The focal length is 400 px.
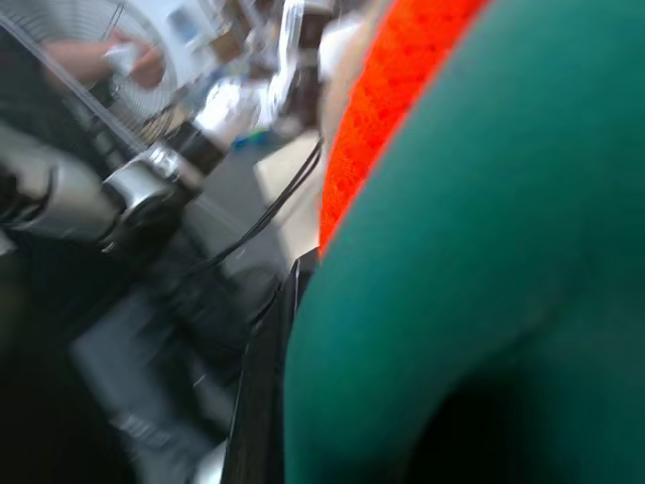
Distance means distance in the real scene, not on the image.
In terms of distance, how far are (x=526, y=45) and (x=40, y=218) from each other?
35.9 cm

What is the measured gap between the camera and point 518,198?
0.146 feet

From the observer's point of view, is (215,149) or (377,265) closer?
(377,265)

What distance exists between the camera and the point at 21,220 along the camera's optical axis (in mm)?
303

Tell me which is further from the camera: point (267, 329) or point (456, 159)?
point (267, 329)

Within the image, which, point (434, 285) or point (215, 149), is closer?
point (434, 285)

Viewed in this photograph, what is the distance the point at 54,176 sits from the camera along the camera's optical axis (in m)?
0.31

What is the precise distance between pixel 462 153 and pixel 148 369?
0.76 metres

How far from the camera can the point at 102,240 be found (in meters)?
0.37

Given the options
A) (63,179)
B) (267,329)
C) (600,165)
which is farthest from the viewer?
(63,179)

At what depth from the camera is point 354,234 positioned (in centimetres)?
5.1

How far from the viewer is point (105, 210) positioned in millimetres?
355

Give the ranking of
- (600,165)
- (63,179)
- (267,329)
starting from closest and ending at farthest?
(600,165) < (267,329) < (63,179)

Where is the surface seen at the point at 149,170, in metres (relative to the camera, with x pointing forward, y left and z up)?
(0.386, 0.163, 0.069)

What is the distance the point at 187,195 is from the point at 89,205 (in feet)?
0.30

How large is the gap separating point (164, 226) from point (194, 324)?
46.4 cm

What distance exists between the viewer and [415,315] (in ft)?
0.15

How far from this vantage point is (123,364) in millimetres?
675

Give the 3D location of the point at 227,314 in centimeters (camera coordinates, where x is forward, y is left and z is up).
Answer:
(87.7, 19.9, -16.0)

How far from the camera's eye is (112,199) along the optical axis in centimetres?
36.4

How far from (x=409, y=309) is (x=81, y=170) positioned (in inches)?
14.91

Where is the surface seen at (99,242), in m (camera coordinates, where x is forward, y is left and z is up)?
(0.366, 0.202, -0.001)
